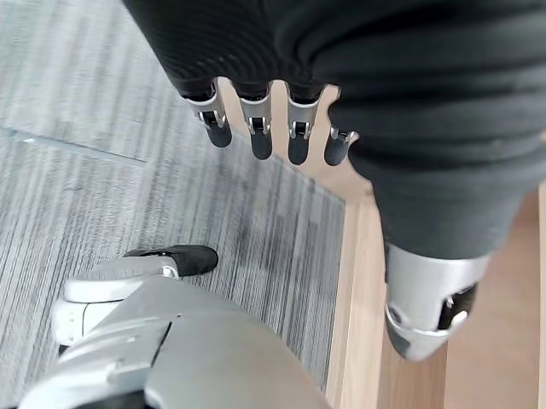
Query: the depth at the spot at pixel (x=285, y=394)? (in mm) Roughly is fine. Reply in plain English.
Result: Looking through the camera, the spot at pixel (x=285, y=394) is about 96 mm away.
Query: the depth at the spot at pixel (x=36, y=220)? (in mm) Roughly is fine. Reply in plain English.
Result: Looking through the camera, the spot at pixel (x=36, y=220) is about 470 mm away.
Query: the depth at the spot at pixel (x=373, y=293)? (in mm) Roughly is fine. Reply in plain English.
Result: Looking through the camera, the spot at pixel (x=373, y=293) is about 657 mm away.
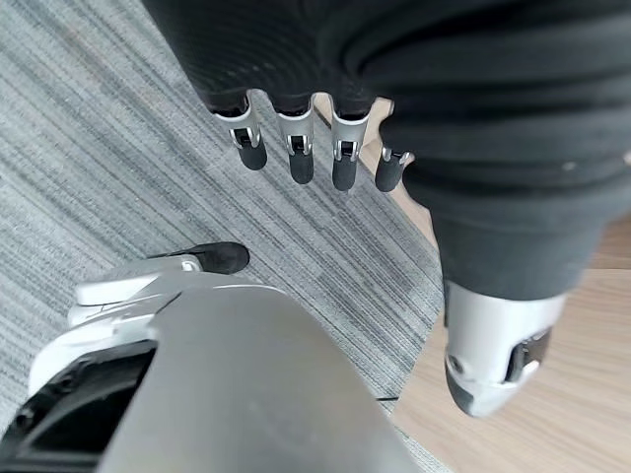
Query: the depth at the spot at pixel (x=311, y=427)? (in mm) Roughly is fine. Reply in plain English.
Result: Looking through the camera, the spot at pixel (x=311, y=427) is about 68 mm away.
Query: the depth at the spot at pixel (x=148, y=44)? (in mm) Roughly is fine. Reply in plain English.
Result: Looking through the camera, the spot at pixel (x=148, y=44) is about 521 mm away.
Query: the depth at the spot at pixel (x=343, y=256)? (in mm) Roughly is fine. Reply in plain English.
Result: Looking through the camera, the spot at pixel (x=343, y=256) is about 670 mm away.
